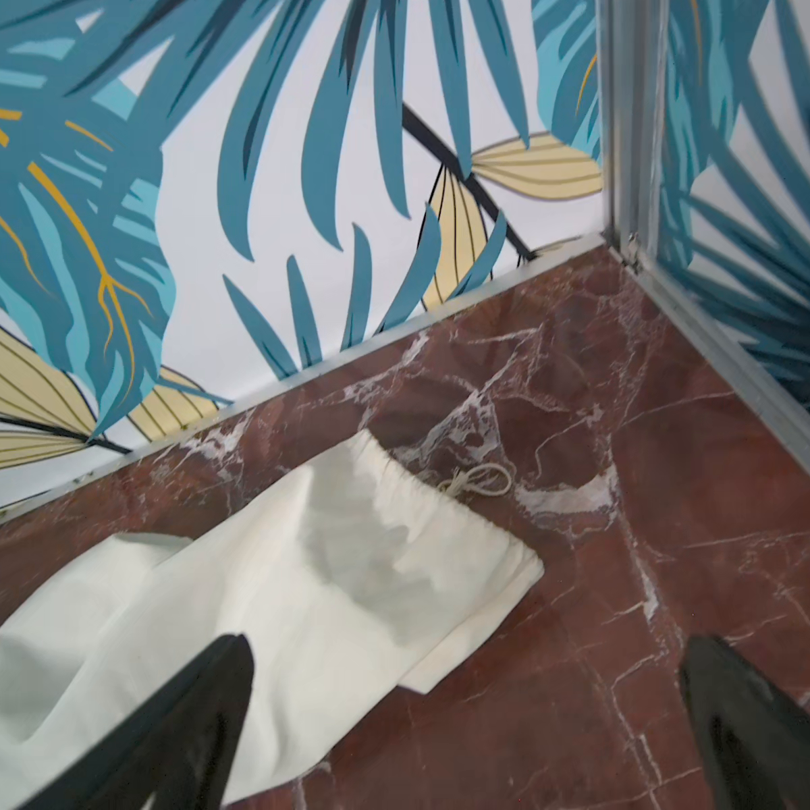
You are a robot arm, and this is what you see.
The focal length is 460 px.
> Figure out the distance from the fingertips to the cream cloth soil bag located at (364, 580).
Roughly 13.8 cm.
> Estimate the straight-line distance from the gripper tips to the knot.
Roughly 21.6 cm.
